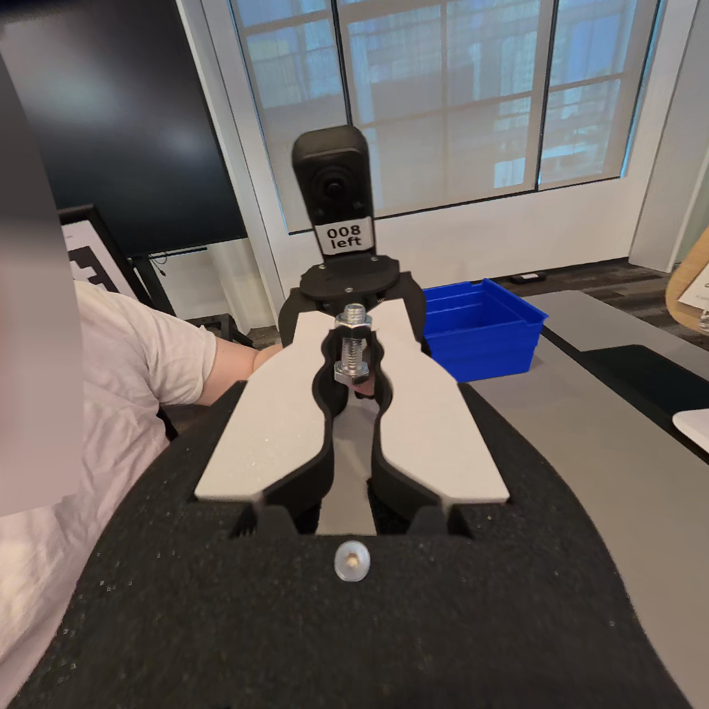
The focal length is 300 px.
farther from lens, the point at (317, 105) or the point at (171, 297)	point at (171, 297)
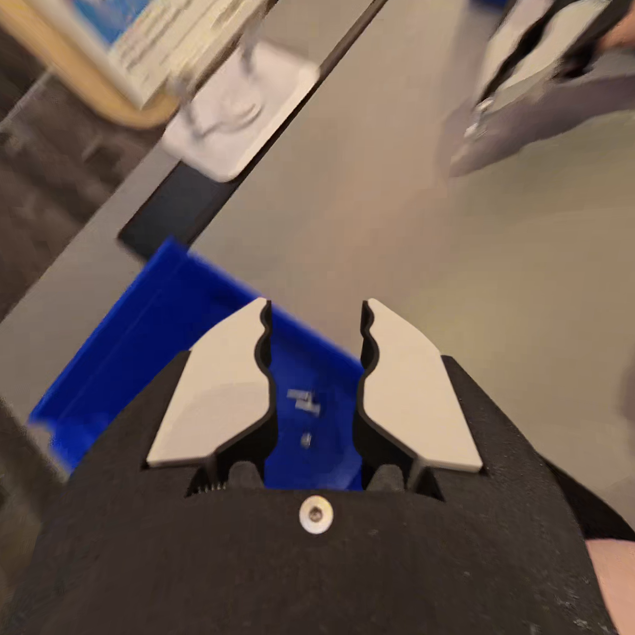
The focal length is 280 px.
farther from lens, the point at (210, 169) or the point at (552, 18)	point at (210, 169)
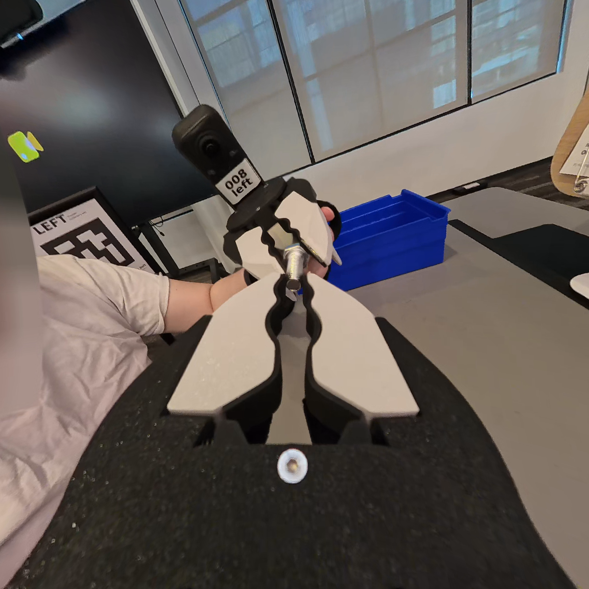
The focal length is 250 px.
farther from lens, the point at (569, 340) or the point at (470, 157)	point at (470, 157)
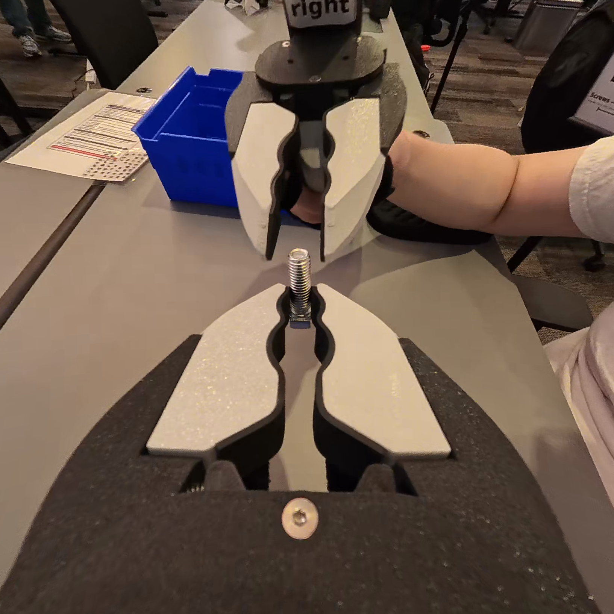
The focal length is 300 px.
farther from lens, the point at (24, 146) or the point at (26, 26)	point at (26, 26)
